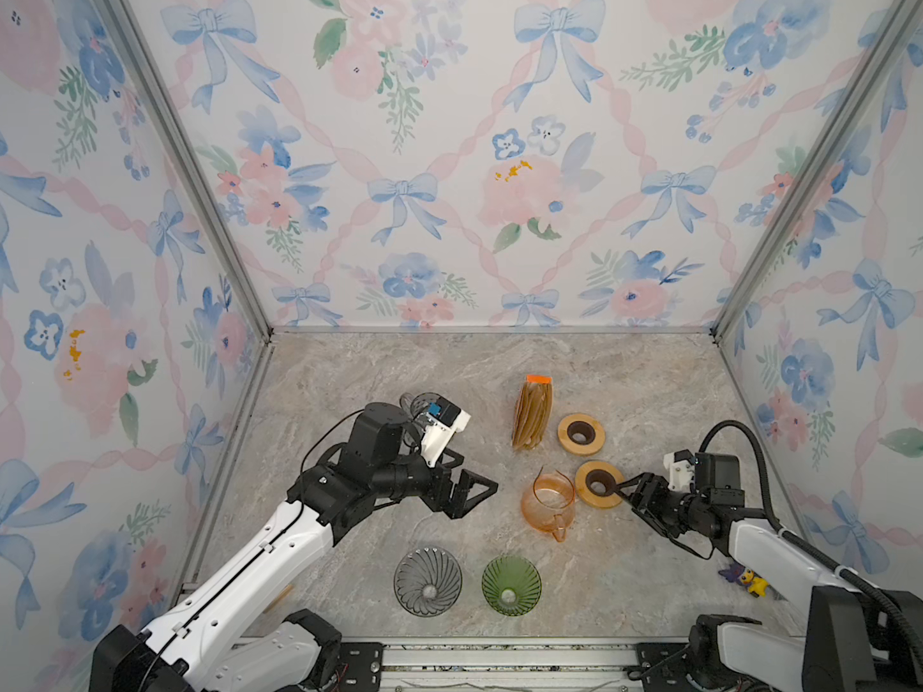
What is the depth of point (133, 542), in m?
0.780
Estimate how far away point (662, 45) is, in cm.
80.2
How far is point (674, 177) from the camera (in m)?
0.981
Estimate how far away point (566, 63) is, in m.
0.827
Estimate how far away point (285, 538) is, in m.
0.495
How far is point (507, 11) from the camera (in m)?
0.771
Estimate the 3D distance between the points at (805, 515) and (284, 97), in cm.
129.3
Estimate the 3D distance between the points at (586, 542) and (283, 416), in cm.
70.1
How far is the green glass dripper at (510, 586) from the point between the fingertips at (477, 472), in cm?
24.1
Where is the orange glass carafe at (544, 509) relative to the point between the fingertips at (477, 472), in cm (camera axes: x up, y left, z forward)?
-11.7, -13.9, 21.5
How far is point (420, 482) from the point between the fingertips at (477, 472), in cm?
11.8
